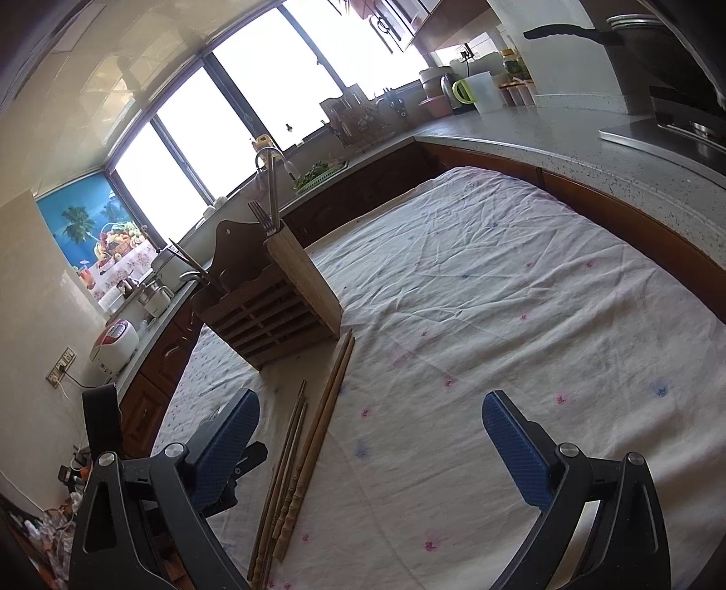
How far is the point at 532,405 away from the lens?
0.153 m

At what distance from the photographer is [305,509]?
177mm

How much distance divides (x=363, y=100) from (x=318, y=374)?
5.283 feet

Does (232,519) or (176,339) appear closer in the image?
(232,519)

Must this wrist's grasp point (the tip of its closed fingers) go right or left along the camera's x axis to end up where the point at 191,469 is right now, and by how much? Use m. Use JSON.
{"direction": "left", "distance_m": 0.053}

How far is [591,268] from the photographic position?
0.189 metres

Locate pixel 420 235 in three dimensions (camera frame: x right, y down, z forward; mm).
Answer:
(77, -114, 405)

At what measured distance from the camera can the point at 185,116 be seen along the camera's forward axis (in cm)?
141.7

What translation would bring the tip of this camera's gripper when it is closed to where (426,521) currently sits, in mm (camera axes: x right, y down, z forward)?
(34, 92, 4)

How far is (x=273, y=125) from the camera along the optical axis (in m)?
1.574

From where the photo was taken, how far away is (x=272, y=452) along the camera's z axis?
0.241 meters

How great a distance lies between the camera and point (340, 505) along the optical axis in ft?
0.553

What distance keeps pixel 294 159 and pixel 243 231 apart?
1.567m

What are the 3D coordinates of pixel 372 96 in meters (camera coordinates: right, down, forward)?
(0.022, -1.278, 1.307)

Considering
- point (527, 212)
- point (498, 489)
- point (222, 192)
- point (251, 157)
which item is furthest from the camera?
point (222, 192)

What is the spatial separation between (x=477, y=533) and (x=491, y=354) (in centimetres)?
13.1

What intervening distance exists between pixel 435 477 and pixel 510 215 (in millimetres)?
316

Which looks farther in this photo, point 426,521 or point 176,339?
point 176,339

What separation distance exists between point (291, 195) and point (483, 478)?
184.1 cm

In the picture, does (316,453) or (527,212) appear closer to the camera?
(316,453)

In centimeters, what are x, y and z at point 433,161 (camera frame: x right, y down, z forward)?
(27.0, -62.6, 102.9)

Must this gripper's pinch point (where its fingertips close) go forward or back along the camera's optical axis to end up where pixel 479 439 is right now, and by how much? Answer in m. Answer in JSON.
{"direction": "forward", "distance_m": 0.029}

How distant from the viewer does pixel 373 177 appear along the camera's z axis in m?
1.187

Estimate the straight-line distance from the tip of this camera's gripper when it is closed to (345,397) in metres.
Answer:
0.129

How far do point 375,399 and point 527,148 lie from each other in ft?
1.385

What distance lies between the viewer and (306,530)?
16.1 cm

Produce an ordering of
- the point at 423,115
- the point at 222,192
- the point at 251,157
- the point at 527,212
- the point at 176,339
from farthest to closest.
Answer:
the point at 222,192 → the point at 251,157 → the point at 423,115 → the point at 176,339 → the point at 527,212
